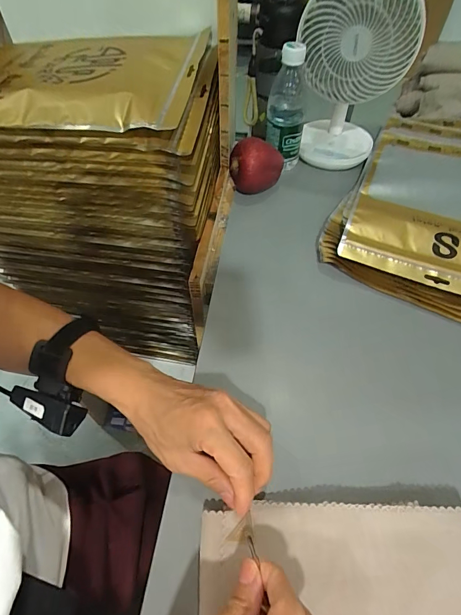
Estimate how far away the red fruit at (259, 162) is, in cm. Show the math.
Edge pixels: (253, 137), (253, 194)
Actual size ~ 9.0 cm
Size in the image = 194 - 137 = 57 px
Focal length ~ 350 px
Distance = focal length * actual size / size in the image = 350 * 9.0 / 57 = 55.3 cm
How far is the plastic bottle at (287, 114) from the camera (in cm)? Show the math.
Edge pixels: (290, 41), (285, 171)
Actual size ~ 20.1 cm
Size in the image = sqrt((290 - 285)**2 + (171 - 41)**2) = 130 px
Distance = focal length * actual size / size in the image = 350 * 20.1 / 130 = 54.1 cm
